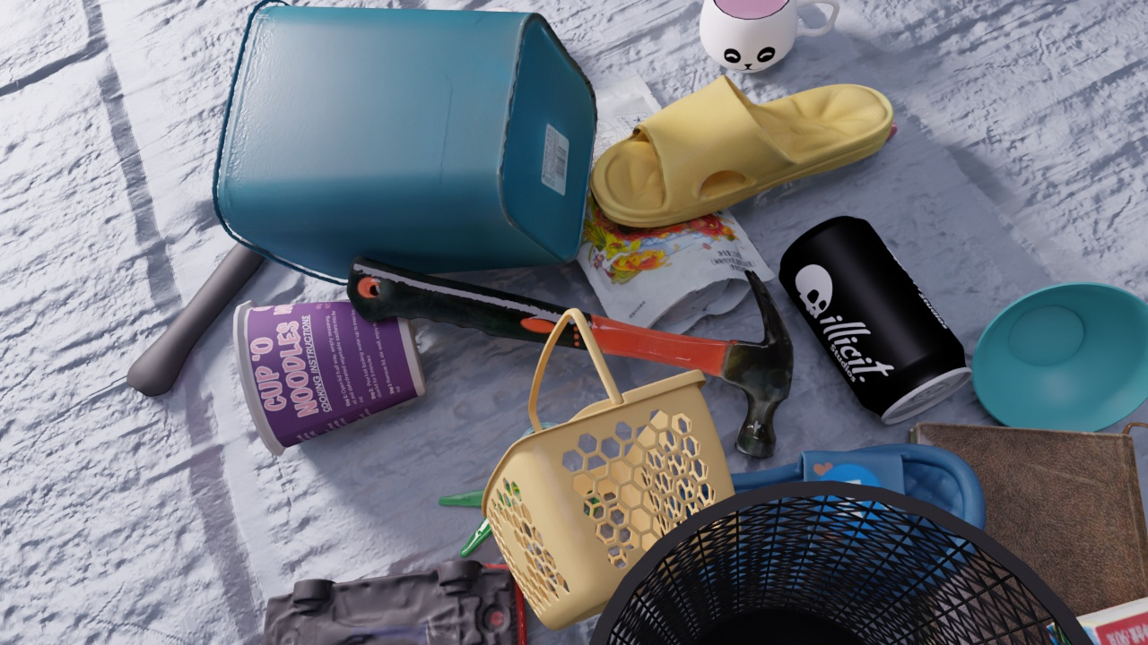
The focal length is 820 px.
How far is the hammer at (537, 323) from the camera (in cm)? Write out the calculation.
Edges: (359, 258), (779, 407)
Actual size parallel to the image plane ≈ 32.8 cm
Size in the image = √((779 - 359)² + (407 - 258)²) = 446 px
Distance from the camera = focal length × actual size / size in the image = 820 × 32.8 / 446 = 60.3 cm
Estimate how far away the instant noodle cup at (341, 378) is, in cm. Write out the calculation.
Edges: (240, 378), (424, 378)
Actual size parallel to the image plane ≈ 14.6 cm
Size in the image = 424 - 240 = 184 px
Distance from the camera = focal length × actual size / size in the image = 820 × 14.6 / 184 = 65.1 cm
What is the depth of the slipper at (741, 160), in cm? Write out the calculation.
Edges: (590, 192), (879, 91)
Actual size parallel to the image plane ≈ 24.9 cm
Size in the image = √((879 - 590)² + (192 - 91)²) = 306 px
Distance from the camera = focal length × actual size / size in the image = 820 × 24.9 / 306 = 66.7 cm
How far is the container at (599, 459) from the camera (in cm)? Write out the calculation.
Edges: (688, 372), (558, 630)
Actual size parallel to the image plane ≈ 18.6 cm
Size in the image = √((688 - 558)² + (630 - 372)²) = 289 px
Distance from the camera = focal length × actual size / size in the image = 820 × 18.6 / 289 = 52.8 cm
